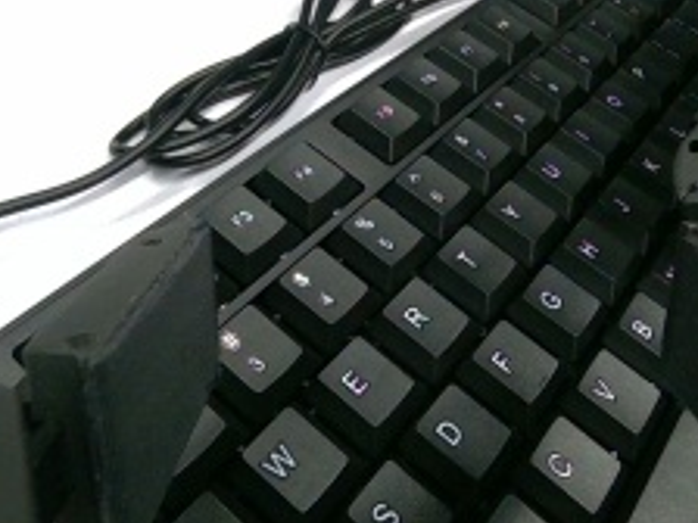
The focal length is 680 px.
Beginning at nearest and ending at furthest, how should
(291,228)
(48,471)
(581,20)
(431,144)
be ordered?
(48,471) < (291,228) < (431,144) < (581,20)

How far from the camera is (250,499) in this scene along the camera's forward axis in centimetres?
11.4

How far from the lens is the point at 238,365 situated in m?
0.122

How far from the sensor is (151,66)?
0.635 feet

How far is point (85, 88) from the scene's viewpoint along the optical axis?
185 mm

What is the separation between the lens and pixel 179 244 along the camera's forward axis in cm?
8.4

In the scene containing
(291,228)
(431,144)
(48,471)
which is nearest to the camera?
(48,471)

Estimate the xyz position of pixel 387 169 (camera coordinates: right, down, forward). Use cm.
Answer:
(0.9, -2.2, 15.9)

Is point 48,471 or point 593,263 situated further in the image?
point 593,263

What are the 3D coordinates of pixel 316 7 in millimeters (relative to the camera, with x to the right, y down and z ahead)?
(-10, -79, 205)

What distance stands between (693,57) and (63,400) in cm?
20.8

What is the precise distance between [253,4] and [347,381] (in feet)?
0.475

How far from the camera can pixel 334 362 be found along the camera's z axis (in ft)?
0.413

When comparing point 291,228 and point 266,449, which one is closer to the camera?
point 266,449

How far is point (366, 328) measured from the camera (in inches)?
5.34

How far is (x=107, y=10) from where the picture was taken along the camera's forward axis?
0.206 meters

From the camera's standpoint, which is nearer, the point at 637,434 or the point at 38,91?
the point at 637,434

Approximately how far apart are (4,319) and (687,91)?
18.8 centimetres

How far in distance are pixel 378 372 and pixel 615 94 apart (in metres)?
0.113

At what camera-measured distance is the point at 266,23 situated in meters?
0.213

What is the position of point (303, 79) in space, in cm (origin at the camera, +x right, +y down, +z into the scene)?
(-1.3, -5.1, 18.8)

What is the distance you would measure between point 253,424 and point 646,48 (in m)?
0.165

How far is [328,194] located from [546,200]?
53mm
